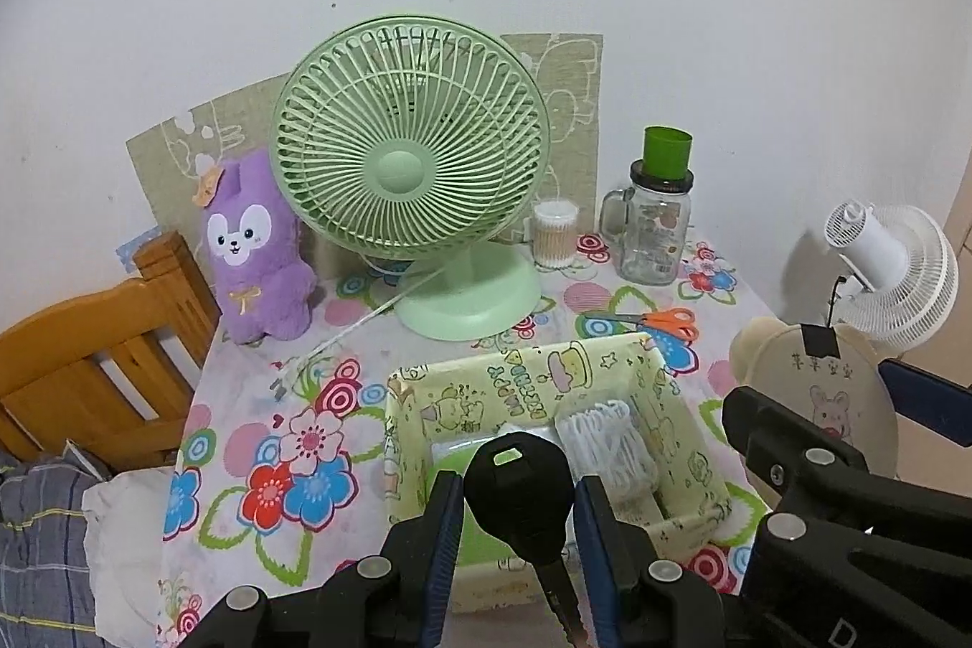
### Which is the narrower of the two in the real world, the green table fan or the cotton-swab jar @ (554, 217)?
the cotton-swab jar

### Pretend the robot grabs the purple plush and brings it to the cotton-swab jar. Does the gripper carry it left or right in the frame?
right

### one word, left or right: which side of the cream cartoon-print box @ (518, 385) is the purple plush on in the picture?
left

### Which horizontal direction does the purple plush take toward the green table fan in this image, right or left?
right

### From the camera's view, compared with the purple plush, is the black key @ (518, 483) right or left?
right

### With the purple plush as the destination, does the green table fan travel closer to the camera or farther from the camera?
farther

